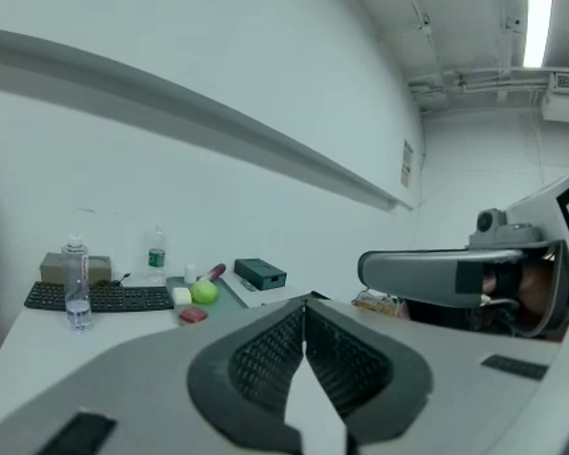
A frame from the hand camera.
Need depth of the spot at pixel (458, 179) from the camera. 207.6 centimeters.
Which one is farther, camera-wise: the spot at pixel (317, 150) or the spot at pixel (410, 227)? The spot at pixel (410, 227).
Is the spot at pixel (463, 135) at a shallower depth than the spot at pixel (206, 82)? No.
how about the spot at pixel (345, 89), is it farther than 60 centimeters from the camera Yes.
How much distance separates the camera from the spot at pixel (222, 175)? 87.7 centimeters.
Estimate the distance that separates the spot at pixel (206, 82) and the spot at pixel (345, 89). 94.0 centimeters.
